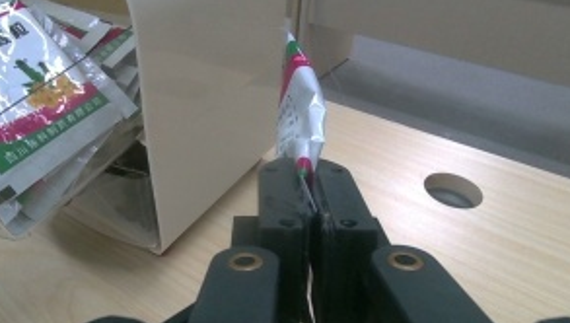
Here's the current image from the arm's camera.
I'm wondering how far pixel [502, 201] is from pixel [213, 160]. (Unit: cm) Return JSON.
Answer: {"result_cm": 25.4}
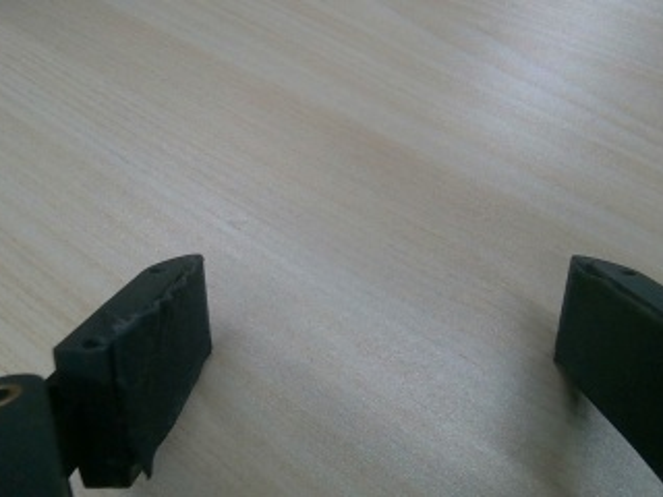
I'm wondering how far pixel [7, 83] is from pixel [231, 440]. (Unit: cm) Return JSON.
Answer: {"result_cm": 13.7}
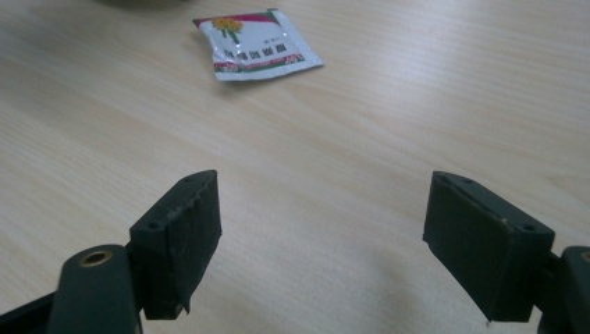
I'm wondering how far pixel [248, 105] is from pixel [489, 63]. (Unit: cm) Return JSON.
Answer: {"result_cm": 15.8}
